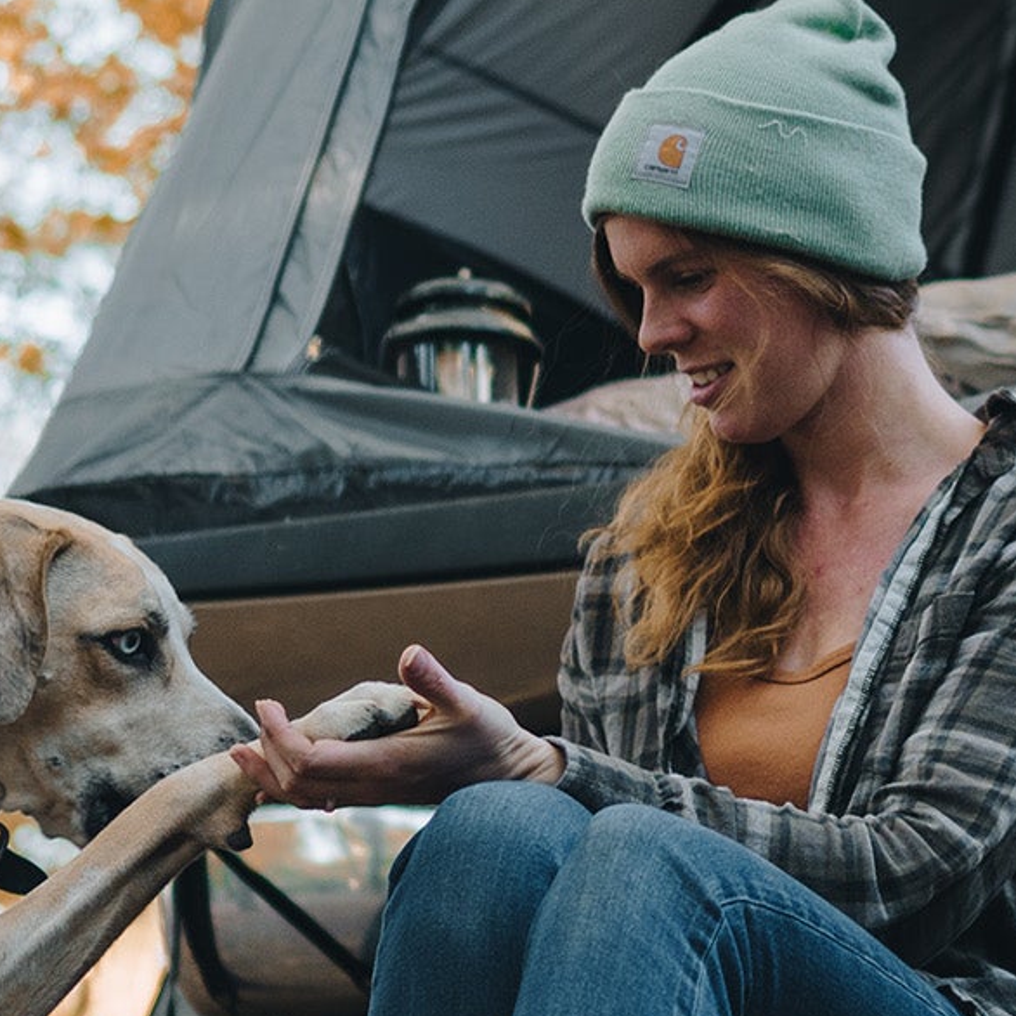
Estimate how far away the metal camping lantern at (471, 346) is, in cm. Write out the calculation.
Endpoints: (381, 344), (541, 344)
True size ≈ 25.6 cm
Apparent size = 541 - 381 = 160 px
Focal length ≈ 2560 px
Depth = focal length · true size / apparent size = 2560 · 25.6 / 160 = 409.6 cm
